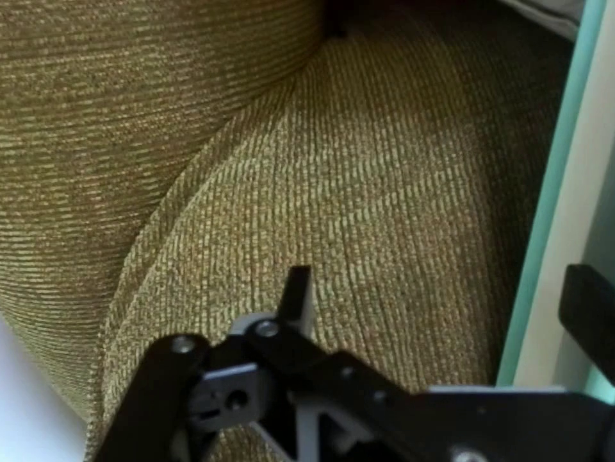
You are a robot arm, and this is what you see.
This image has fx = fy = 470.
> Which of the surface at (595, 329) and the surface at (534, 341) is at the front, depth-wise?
surface at (595, 329)
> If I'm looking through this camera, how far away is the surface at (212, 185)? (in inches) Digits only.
8.9
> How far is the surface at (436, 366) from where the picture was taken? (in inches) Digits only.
7.3
